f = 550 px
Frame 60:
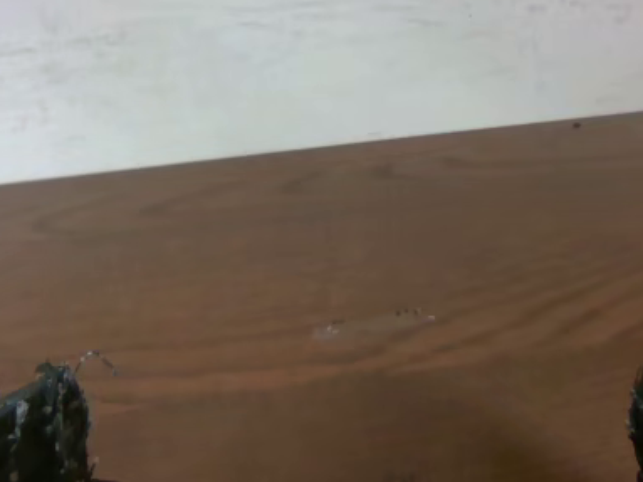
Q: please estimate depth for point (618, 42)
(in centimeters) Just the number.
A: 56.0
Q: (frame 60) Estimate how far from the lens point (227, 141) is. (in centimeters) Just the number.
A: 59.0
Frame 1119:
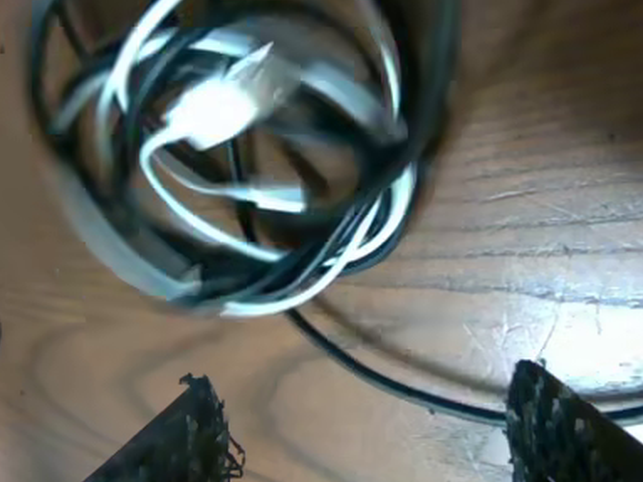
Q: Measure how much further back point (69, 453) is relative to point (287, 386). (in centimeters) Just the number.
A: 13.7
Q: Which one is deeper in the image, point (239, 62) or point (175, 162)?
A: point (175, 162)
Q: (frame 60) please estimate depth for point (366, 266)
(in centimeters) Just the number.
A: 40.9
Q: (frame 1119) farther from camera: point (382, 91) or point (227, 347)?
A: point (227, 347)
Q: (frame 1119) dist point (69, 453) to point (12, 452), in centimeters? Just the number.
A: 9.1
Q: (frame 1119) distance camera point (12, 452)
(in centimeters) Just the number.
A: 42.3
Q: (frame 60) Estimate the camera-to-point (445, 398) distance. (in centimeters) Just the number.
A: 29.8
